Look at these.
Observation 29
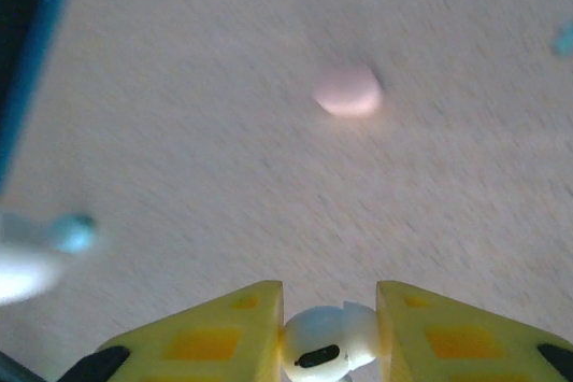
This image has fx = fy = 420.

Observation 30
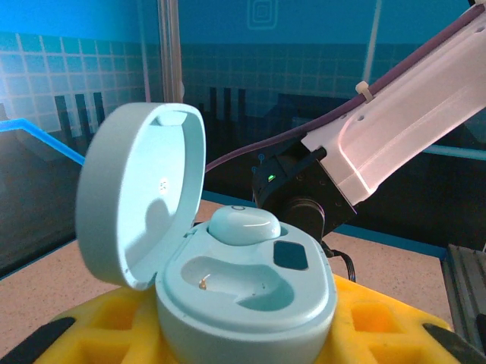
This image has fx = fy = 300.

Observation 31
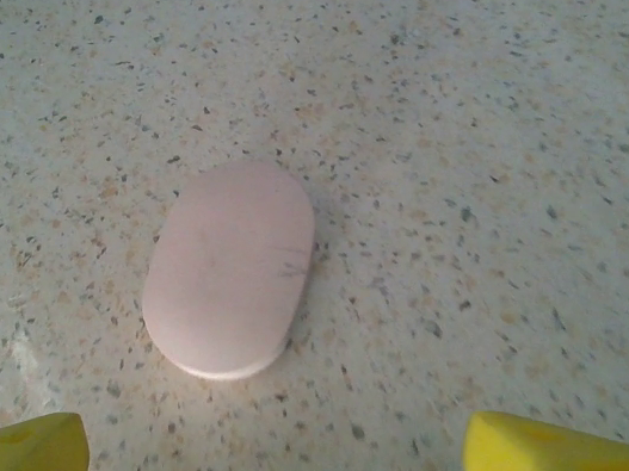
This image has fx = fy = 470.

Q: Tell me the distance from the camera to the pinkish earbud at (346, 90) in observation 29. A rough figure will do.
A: around 35 centimeters
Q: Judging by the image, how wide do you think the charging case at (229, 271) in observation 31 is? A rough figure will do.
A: around 5 centimeters
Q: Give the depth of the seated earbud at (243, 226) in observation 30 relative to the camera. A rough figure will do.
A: around 8 centimeters
